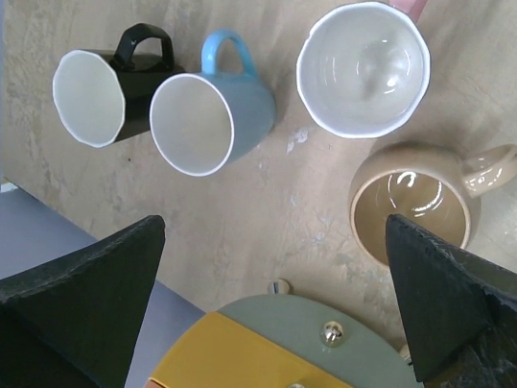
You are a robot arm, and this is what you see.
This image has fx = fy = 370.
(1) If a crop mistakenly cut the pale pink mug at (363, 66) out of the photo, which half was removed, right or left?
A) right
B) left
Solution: A)
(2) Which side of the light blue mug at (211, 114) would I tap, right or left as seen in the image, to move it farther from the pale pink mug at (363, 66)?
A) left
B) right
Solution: B)
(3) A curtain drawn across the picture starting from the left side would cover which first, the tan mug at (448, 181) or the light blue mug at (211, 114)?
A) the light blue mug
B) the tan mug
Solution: A)
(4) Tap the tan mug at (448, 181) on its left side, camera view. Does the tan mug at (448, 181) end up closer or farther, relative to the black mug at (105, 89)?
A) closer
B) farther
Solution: B)
